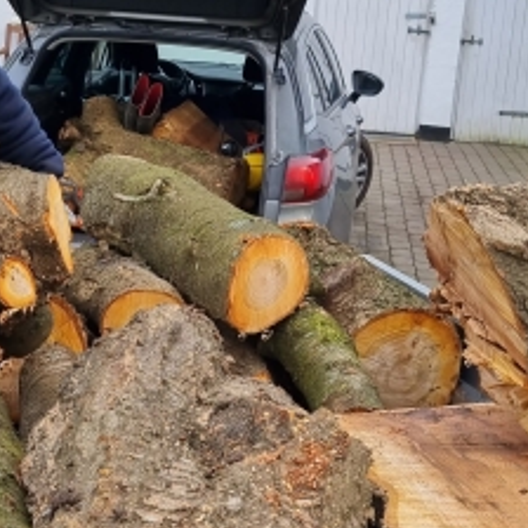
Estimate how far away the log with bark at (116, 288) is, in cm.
354.1
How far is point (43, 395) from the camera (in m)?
3.104
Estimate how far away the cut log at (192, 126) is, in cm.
537.1
